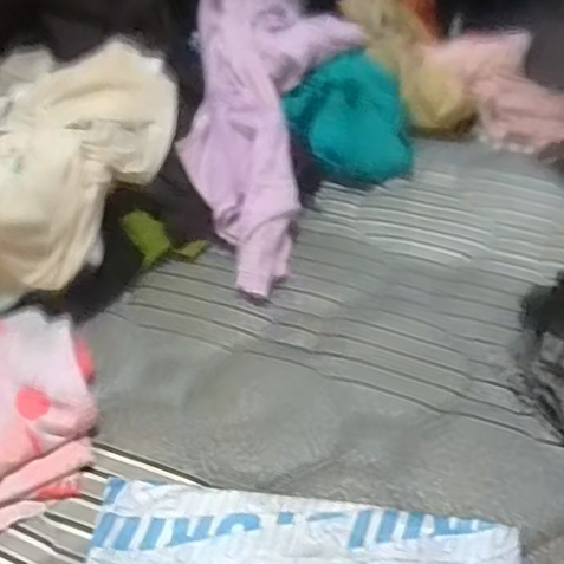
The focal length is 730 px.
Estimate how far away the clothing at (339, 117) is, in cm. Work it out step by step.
Opposite edges: (334, 55), (378, 184)
True size ≈ 14.2 cm
Size in pixels = √((378 − 334)² + (184 − 55)²) = 136 px
Depth = focal length × true size / size in pixels = 730 × 14.2 / 136 = 76.2 cm
